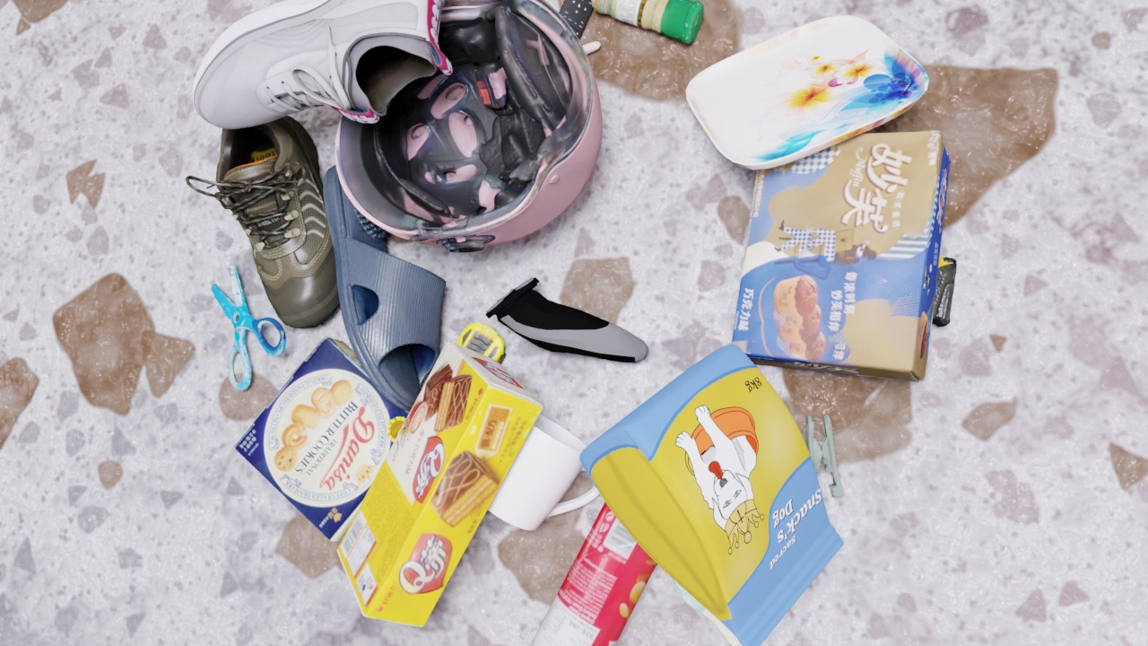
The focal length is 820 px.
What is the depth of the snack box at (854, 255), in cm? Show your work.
Opposite edges: (862, 134), (862, 375)
Physical size across the line of sight ≈ 21.3 cm
Apparent size = 375 - 134 = 241 px
Depth = focal length * physical size / apparent size = 820 * 21.3 / 241 = 72.5 cm
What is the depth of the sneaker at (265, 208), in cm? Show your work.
Opposite edges: (222, 132), (338, 305)
Physical size across the line of sight ≈ 20.5 cm
Apparent size = sqrt((338 - 222)^2 + (305 - 132)^2) = 208 px
Depth = focal length * physical size / apparent size = 820 * 20.5 / 208 = 80.8 cm
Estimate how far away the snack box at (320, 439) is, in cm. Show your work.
Opposite edges: (364, 372), (271, 485)
Physical size across the line of sight ≈ 14.5 cm
Apparent size = sqrt((364 - 271)^2 + (485 - 372)^2) = 146 px
Depth = focal length * physical size / apparent size = 820 * 14.5 / 146 = 81.4 cm
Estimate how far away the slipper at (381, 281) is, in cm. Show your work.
Opposite edges: (334, 167), (408, 409)
Physical size across the line of sight ≈ 24.5 cm
Apparent size = sqrt((408 - 334)^2 + (409 - 167)^2) = 253 px
Depth = focal length * physical size / apparent size = 820 * 24.5 / 253 = 79.4 cm
